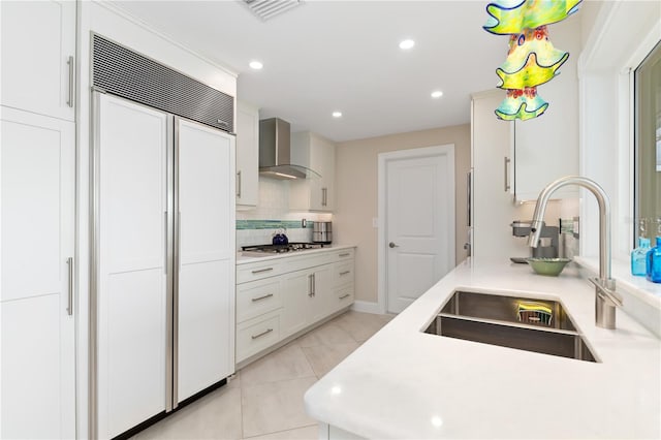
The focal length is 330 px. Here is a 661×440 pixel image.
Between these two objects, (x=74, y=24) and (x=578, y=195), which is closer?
(x=74, y=24)

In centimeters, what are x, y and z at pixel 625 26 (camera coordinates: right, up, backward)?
(120, 79, -133)

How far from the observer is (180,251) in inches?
78.4

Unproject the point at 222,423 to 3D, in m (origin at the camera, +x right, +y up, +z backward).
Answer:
(-0.64, -1.21, -1.94)

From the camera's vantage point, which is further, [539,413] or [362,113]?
[362,113]

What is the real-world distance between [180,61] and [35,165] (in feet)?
3.40

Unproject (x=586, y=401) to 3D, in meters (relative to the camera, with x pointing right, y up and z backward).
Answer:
(0.45, -0.32, -0.58)

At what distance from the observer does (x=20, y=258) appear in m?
1.37

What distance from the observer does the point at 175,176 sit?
196 centimetres

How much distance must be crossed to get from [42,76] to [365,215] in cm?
346

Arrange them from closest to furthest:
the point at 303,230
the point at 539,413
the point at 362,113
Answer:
1. the point at 539,413
2. the point at 362,113
3. the point at 303,230

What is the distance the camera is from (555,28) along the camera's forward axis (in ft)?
6.34

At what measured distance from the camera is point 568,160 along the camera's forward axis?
2029 mm

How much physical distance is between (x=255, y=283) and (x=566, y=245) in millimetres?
2379

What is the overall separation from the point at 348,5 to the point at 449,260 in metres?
2.97

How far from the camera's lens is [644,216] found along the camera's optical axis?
1463 mm

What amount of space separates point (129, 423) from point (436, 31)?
9.14ft

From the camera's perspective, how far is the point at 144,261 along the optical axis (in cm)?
181

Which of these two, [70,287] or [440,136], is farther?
[440,136]

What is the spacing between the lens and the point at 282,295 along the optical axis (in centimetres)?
305

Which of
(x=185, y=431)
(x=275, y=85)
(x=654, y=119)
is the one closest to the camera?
(x=654, y=119)

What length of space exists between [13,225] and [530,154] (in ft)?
9.15

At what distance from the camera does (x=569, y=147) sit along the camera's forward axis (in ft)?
6.62
